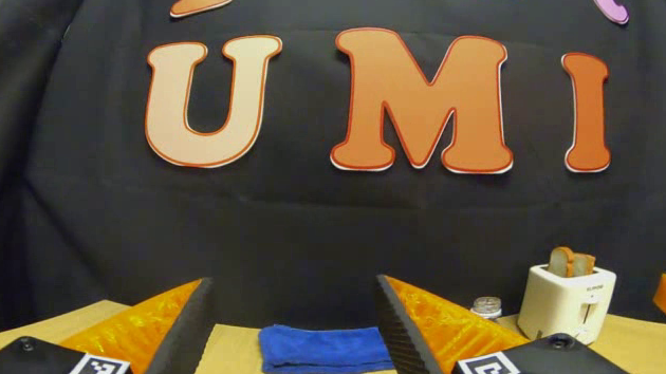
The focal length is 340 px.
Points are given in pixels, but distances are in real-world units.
> distance from point (x=413, y=92) to point (x=496, y=122)?
approximately 19.1 cm
> nearer the camera? point (x=443, y=347) or point (x=511, y=247)
point (x=443, y=347)
> Distance of point (x=99, y=133) from the lens?
approximately 66.6 cm
> Estimate the true distance between point (x=99, y=133) and point (x=511, y=247).
approximately 97.0 cm
> Looking at this photo, what's the depth of point (x=496, y=122)?
approximately 63.4 cm
> How far into the scene is point (x=178, y=37), counting from the camera?
approximately 68.5 cm
> distance camera point (x=413, y=92)
approximately 63.2 cm
